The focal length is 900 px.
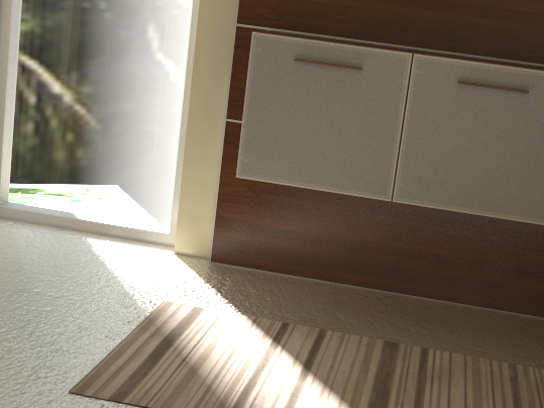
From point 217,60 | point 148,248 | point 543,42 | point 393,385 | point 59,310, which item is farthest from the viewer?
point 148,248

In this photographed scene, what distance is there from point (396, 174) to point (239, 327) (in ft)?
2.70

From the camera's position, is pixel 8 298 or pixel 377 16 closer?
pixel 8 298

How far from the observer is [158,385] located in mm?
2728

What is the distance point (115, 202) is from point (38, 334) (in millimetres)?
1245

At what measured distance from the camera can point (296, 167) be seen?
11.3 ft

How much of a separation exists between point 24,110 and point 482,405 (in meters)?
2.48

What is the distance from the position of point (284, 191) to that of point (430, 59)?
917 millimetres

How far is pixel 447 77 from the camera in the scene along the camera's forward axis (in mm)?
3266

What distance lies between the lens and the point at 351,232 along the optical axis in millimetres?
3815

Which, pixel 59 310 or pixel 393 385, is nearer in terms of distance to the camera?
pixel 393 385

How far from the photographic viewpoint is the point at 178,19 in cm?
393

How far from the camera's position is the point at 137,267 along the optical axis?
12.5 feet

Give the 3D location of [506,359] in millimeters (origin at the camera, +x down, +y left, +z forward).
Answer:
(561, -849, 3242)

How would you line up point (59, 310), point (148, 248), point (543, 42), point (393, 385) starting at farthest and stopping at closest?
point (148, 248) > point (543, 42) > point (59, 310) > point (393, 385)

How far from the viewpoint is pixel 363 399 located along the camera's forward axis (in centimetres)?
278

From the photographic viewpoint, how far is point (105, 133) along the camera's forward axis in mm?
4109

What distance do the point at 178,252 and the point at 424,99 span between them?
4.49 ft

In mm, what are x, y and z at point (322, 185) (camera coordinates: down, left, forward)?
(-73, -195, 3445)

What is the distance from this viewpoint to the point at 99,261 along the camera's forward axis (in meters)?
3.82

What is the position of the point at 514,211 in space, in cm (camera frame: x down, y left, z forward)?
(3, -91, 332)

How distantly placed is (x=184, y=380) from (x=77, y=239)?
1478 millimetres

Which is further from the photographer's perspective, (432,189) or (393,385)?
(432,189)
